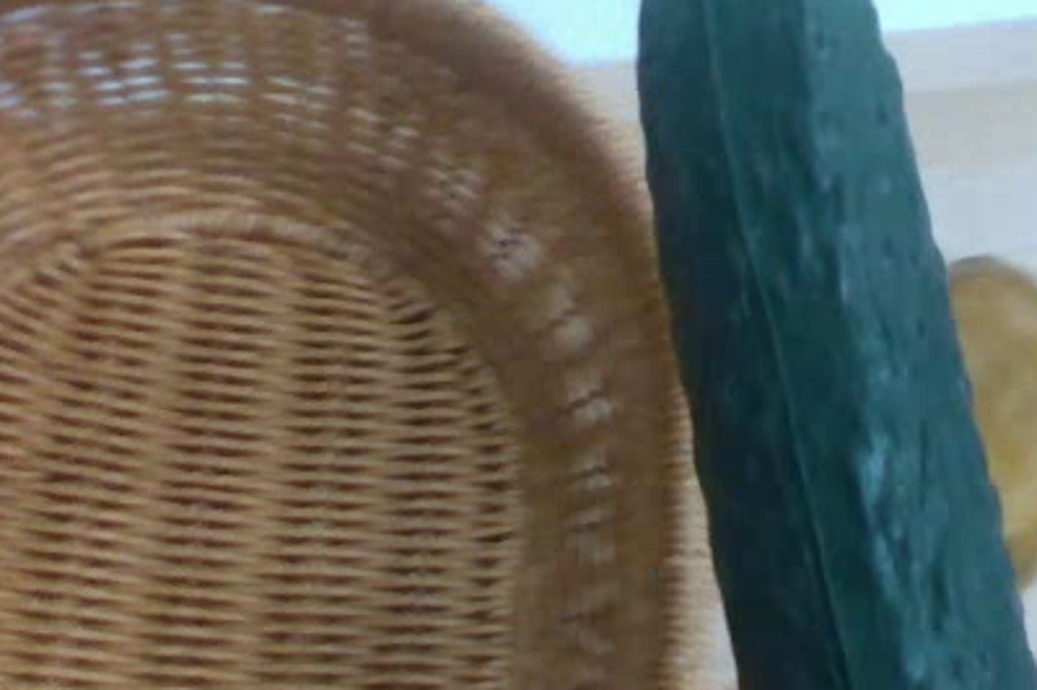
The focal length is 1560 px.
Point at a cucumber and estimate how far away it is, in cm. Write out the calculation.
Location: (854, 520)
Endpoints: (711, 533), (985, 473)
Span in the image = √((985 − 711)² + (533 − 473)²) = 280 px
Actual span ≈ 2.9 cm
Depth = focal length × actual span / span in the image = 1560 × 2.9 / 280 = 16.2 cm
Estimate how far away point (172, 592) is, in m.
0.403
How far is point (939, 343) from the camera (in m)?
0.162
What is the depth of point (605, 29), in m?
0.454
